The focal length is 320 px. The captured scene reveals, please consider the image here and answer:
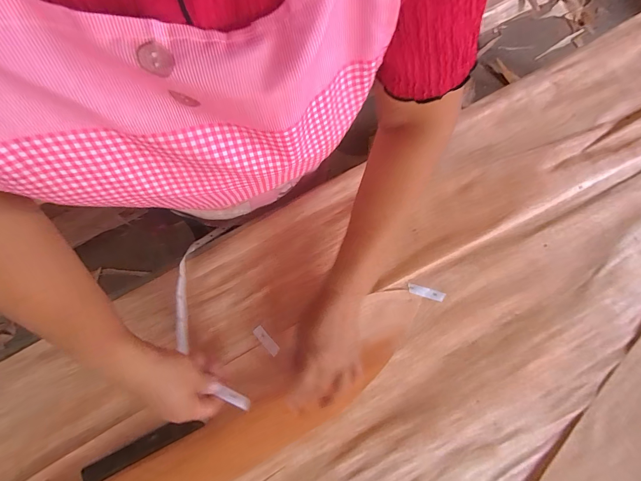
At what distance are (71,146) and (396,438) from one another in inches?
17.29

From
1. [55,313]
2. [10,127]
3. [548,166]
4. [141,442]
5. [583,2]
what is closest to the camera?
[10,127]

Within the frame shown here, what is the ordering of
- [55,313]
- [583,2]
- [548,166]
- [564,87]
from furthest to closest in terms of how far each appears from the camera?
1. [583,2]
2. [564,87]
3. [548,166]
4. [55,313]

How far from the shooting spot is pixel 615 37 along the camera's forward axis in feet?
1.898

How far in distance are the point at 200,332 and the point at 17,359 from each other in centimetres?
25.1

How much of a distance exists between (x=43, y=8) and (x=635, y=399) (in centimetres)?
67.5

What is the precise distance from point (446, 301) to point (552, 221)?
0.678 feet

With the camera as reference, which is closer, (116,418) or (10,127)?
(10,127)

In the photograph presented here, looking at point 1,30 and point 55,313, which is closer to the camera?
point 1,30

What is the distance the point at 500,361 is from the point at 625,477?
0.199m

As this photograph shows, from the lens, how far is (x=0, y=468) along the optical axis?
392mm

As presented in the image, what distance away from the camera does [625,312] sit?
435 millimetres

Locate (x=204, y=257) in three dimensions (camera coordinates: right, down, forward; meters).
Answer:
(-0.171, 0.025, 0.466)

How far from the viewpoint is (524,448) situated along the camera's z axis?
39.8cm

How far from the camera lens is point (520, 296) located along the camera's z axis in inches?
17.18

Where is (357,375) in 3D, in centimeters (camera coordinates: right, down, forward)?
(4.2, 15.5, 36.2)

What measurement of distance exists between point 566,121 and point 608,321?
31.3 cm

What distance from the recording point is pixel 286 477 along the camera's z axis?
0.383 m

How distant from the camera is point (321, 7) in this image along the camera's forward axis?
0.519 feet

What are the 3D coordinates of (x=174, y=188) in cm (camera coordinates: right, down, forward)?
(-11.3, -4.0, 24.4)

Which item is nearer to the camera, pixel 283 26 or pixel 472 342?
pixel 283 26

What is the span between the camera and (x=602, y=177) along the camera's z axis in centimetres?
47.9

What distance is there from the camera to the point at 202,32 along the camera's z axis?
0.165 metres
